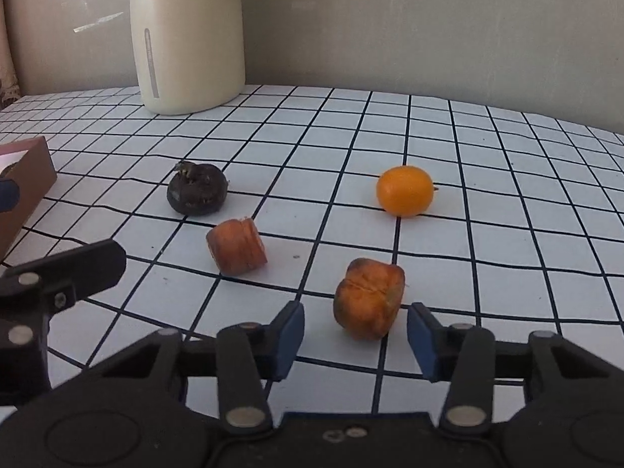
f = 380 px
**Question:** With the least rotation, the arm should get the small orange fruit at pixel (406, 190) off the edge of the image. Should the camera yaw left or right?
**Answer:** left

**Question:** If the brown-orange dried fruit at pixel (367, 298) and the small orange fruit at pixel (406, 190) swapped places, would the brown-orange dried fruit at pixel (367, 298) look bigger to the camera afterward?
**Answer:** no

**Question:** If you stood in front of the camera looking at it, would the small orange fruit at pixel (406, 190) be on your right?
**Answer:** no

